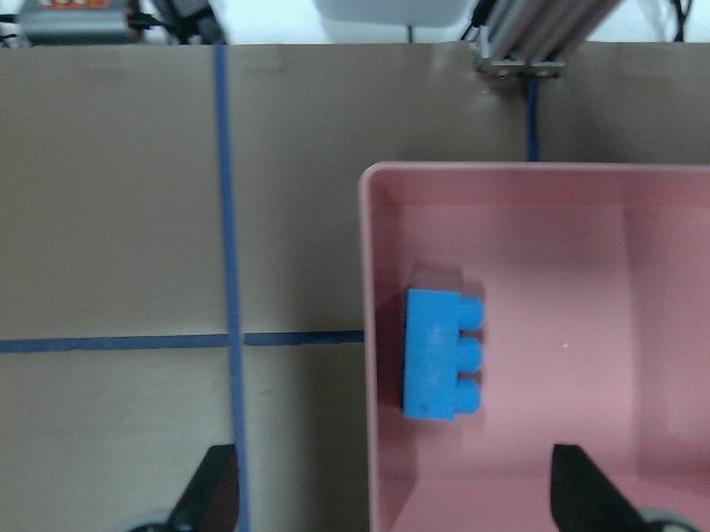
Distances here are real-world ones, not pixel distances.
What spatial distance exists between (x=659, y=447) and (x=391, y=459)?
218 mm

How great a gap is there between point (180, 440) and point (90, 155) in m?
0.235

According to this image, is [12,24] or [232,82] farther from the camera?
[12,24]

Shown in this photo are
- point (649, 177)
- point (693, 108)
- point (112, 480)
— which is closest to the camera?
point (649, 177)

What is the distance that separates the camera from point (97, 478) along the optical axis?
39.9 cm

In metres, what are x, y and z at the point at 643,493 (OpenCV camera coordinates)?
(0.217, 0.172, 0.389)

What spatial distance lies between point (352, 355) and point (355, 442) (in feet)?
0.227

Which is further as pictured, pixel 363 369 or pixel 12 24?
pixel 12 24

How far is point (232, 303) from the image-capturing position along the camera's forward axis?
0.407m

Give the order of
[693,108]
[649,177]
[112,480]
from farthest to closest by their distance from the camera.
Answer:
[693,108] > [112,480] > [649,177]

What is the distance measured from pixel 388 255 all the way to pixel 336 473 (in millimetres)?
177

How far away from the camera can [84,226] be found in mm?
404

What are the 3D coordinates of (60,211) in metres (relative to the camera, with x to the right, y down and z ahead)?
(-0.234, -0.045, 0.404)

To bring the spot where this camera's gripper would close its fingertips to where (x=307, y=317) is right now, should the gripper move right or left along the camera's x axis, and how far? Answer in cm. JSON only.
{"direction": "left", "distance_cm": 5.2}

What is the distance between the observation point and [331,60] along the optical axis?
0.414m

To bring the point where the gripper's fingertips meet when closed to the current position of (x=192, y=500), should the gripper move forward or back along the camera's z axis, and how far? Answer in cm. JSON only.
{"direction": "back", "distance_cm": 4.5}

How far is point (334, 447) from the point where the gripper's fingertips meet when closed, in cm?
26.2

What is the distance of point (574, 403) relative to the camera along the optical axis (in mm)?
412

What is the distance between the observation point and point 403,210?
1.342 ft

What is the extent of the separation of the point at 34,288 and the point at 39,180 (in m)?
0.086

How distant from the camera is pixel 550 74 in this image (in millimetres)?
414

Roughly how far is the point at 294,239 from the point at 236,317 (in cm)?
7.6

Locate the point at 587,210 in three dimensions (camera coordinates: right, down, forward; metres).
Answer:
(0.186, -0.047, 0.416)

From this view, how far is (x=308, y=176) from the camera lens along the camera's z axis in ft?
1.351

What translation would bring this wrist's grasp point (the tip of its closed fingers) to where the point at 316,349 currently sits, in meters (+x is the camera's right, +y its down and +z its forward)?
(-0.045, 0.007, 0.247)

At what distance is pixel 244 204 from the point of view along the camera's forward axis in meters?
0.409

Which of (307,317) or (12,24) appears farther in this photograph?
(12,24)
